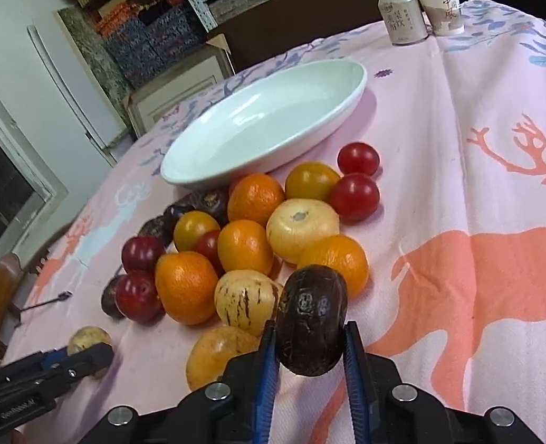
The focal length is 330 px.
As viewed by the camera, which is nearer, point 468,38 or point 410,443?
point 410,443

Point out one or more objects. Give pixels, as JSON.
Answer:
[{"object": "dark water chestnut", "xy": [312, 319]}]

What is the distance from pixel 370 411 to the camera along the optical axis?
6.4 centimetres

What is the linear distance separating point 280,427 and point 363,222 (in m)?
0.130

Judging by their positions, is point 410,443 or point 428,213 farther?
point 428,213

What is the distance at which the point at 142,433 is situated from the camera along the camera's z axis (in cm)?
6.1

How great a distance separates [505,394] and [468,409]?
17 mm

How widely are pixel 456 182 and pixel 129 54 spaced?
1.776 meters

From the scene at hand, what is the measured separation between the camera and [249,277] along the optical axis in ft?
0.545

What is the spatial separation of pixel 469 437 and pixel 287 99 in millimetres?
426

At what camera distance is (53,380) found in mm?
155

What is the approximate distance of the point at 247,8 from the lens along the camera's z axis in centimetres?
116.3

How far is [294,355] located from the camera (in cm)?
9.9

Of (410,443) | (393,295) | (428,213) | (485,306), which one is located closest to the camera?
(410,443)

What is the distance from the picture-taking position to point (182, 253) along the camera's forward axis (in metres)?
0.200

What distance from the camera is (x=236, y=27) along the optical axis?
1177 mm

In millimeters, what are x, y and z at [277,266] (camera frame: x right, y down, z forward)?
(3, 29, 208)

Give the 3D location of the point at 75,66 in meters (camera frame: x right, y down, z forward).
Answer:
(-1.015, -0.791, 1.280)
